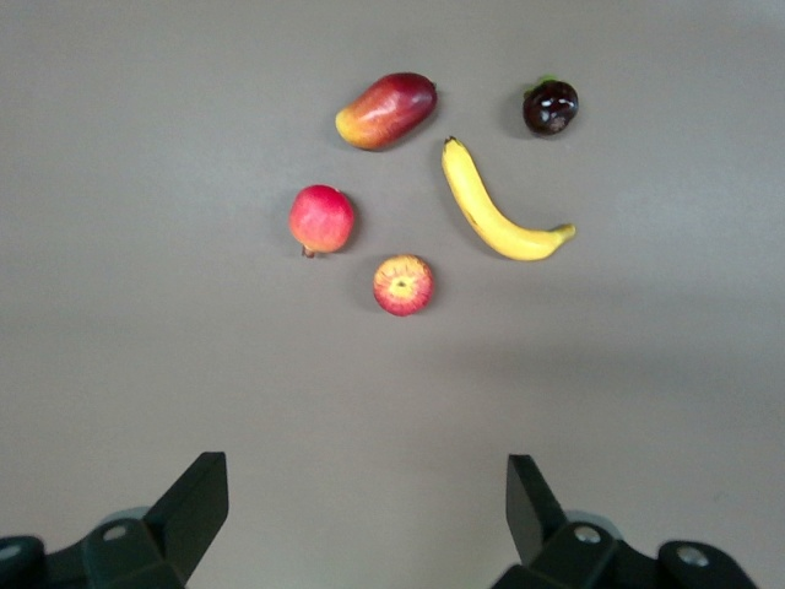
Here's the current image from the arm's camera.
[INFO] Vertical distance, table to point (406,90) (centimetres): 5.1
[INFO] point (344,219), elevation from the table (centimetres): 6.0
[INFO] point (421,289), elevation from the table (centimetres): 6.4
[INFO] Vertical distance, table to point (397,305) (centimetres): 6.6
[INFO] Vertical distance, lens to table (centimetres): 61.3
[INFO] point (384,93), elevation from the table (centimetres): 5.0
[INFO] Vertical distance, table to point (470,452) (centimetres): 0.0
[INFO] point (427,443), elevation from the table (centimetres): 0.0
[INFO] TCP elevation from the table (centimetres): 46.1
